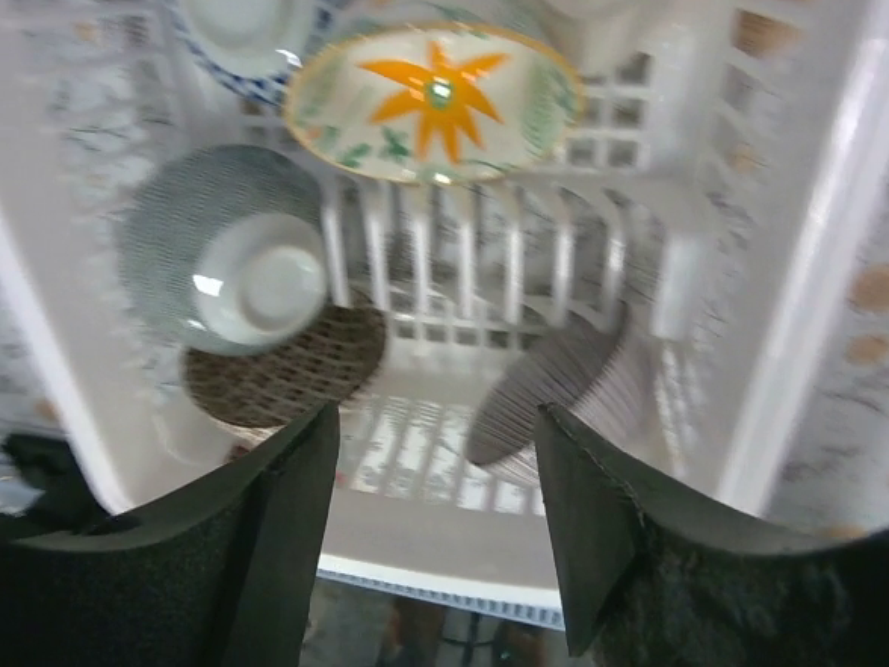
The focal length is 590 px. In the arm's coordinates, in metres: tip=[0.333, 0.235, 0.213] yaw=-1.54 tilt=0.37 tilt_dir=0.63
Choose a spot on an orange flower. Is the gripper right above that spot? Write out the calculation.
Orange flower: at (437, 94)
Going straight down, the gripper lands at: (512, 168)
Error right in the picture ≈ -0.033 m
Error up in the picture ≈ 0.037 m
Picture right, in the arm's axes = (cos(yaw), sin(yaw)) = (cos(-1.54), sin(-1.54)) = (0.031, -1.000)
Picture up, in the arm's axes = (-sin(yaw), cos(yaw)) = (1.000, 0.031)
Move = error right × picture right + error up × picture up = -0.033 × (0.031, -1.000) + 0.037 × (1.000, 0.031) = (0.036, 0.034) m
Goal = tip + move = (0.333, 0.235) + (0.036, 0.034) = (0.369, 0.269) m
Length of the move = √(0.036² + 0.034²) = 0.050 m
Lined up (within 0.02 m)? 0.050 ≥ 0.02, so no
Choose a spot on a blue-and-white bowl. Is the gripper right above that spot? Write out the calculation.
Blue-and-white bowl: at (253, 5)
Going straight down, the gripper lands at: (512, 168)
Error right in the picture ≈ -0.118 m
Error up in the picture ≈ 0.072 m
Picture right, in the arm's axes = (cos(yaw), sin(yaw)) = (cos(-1.54), sin(-1.54)) = (0.031, -1.000)
Picture up, in the arm's axes = (-sin(yaw), cos(yaw)) = (1.000, 0.031)
Move = error right × picture right + error up × picture up = -0.118 × (0.031, -1.000) + 0.072 × (1.000, 0.031) = (0.068, 0.120) m
Goal = tip + move = (0.333, 0.235) + (0.068, 0.120) = (0.401, 0.355) m
Length of the move = √(0.068² + 0.120²) = 0.138 m
Lined up (within 0.02 m)? 0.138 ≥ 0.02, so no
